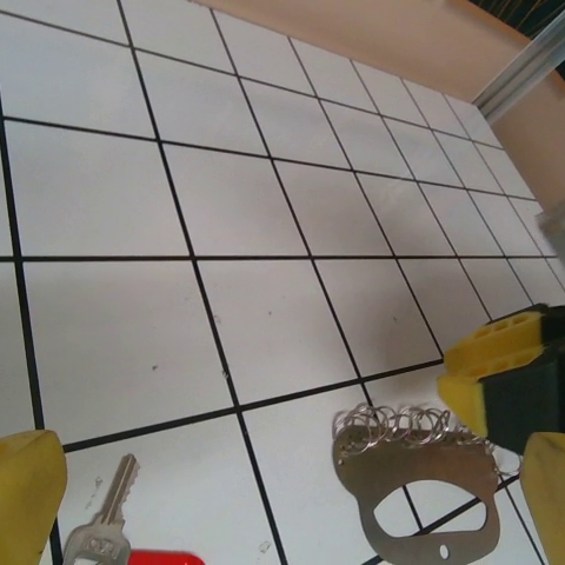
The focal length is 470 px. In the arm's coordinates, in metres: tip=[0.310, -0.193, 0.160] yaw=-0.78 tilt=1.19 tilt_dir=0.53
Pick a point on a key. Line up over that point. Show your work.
Key: at (98, 542)
Spot straight below the gripper: (102, 549)
Offset right in the picture ≈ -0.002 m
Offset up in the picture ≈ 0.002 m
Picture right, in the arm's axes = (cos(yaw), sin(yaw)) = (cos(-0.78), sin(-0.78)) = (0.711, -0.703)
Picture up, in the arm's axes = (-sin(yaw), cos(yaw)) = (0.703, 0.711)
Move = offset right × picture right + offset up × picture up = -0.002 × (0.711, -0.703) + 0.002 × (0.703, 0.711) = (0.000, 0.003) m
Target = tip + move = (0.310, -0.193) + (0.000, 0.003) = (0.310, -0.190) m
Length of the move = √(0.000² + 0.003²) = 0.003 m
Lined up before the move (within 0.02 m)? 0.003 < 0.02, so yes
